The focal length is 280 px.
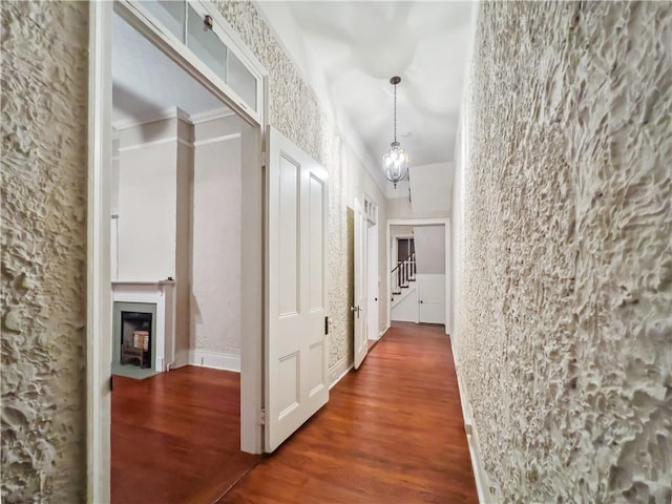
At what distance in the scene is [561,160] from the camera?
572mm

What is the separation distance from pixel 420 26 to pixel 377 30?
33cm

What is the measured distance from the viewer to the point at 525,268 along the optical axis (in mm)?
788

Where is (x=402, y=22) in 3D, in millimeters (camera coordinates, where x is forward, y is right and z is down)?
(2182, 515, -1771)

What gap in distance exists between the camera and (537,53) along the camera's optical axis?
2.27 feet

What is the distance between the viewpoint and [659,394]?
0.33 meters

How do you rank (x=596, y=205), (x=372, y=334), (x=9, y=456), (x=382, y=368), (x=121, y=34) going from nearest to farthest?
(x=596, y=205) → (x=9, y=456) → (x=121, y=34) → (x=382, y=368) → (x=372, y=334)

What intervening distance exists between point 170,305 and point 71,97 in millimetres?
3270

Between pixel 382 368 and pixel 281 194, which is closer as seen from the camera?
pixel 281 194

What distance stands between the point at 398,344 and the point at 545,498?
438 cm

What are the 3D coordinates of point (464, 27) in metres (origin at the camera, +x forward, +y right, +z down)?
(2.21, 1.00, -1.75)

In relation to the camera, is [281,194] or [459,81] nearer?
[281,194]

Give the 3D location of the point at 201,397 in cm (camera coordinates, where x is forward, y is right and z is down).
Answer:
(279, -133, 144)

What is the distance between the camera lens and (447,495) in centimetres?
156

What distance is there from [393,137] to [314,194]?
2.26m

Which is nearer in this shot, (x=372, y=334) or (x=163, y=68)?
(x=163, y=68)

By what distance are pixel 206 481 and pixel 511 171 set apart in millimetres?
2221

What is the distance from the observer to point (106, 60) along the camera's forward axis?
3.16 ft

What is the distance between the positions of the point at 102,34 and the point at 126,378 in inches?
140

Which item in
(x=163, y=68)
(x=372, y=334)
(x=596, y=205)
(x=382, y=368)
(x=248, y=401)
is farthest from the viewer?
(x=372, y=334)

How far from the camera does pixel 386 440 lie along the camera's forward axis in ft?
6.74

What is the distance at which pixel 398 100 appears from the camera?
319cm

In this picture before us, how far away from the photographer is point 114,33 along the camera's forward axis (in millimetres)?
2408
